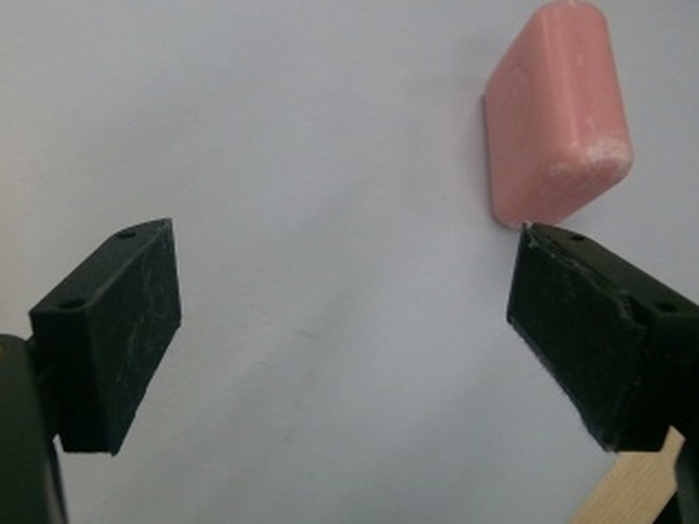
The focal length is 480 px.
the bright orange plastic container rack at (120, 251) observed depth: can't see any bright orange plastic container rack
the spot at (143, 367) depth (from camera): 0.09 metres
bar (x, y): (558, 114)
